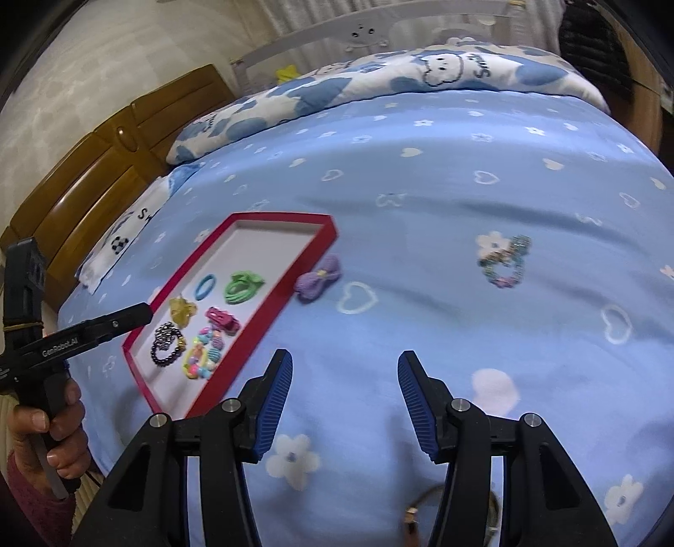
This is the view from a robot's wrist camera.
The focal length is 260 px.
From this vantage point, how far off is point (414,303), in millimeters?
About 215 millimeters.
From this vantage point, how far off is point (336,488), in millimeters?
About 132 millimeters.
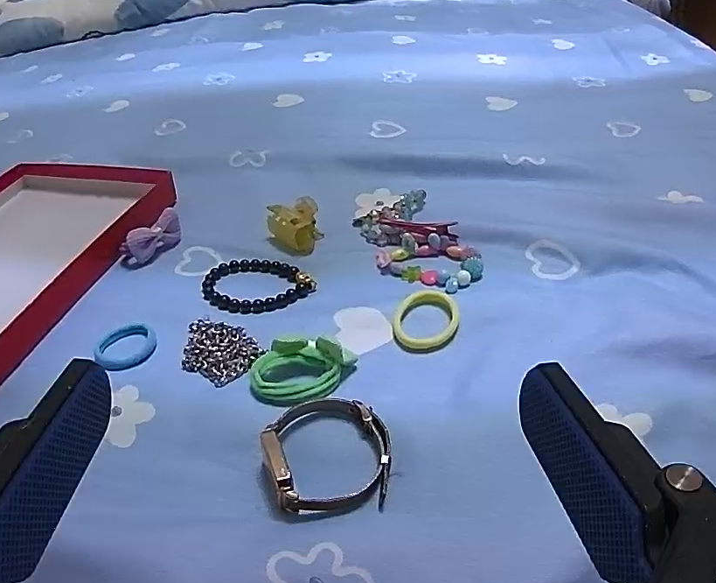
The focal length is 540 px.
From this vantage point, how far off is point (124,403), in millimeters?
About 270 millimeters.
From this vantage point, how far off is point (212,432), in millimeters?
About 256 millimeters.
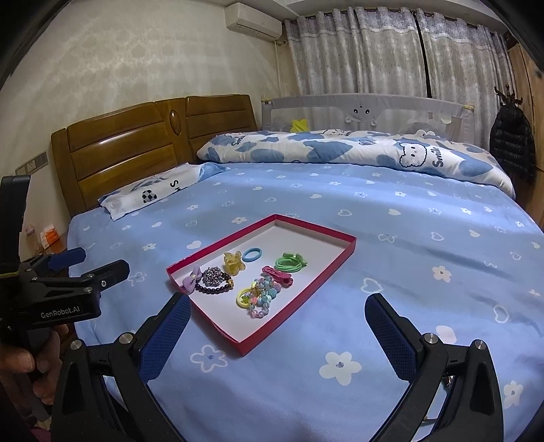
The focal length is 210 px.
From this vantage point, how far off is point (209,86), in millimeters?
About 1411 millimeters.
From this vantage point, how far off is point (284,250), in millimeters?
About 408 millimeters.
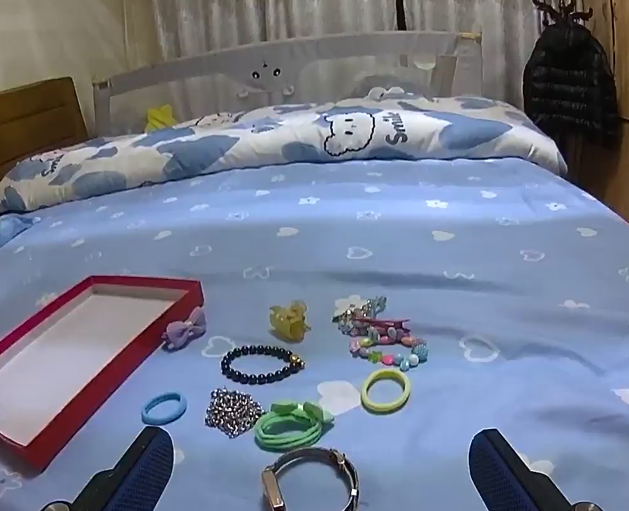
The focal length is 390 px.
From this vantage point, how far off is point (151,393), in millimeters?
About 306 millimeters.
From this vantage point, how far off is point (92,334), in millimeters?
About 410 millimeters.
